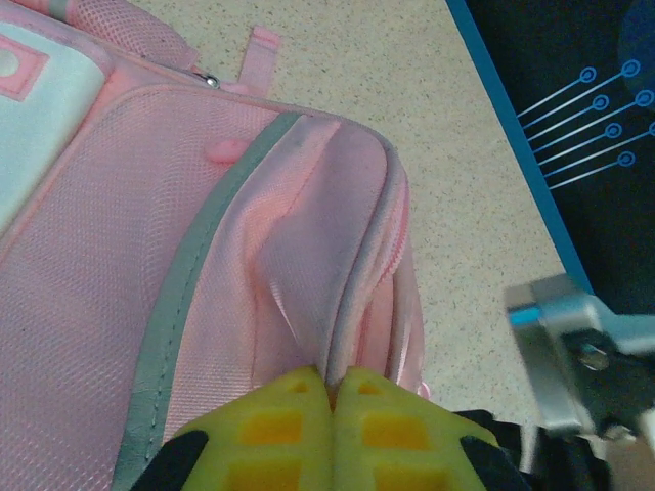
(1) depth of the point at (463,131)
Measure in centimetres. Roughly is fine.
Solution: 48
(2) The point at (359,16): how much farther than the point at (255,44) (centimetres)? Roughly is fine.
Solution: 8
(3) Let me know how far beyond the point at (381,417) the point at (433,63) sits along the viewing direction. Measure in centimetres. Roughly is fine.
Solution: 41
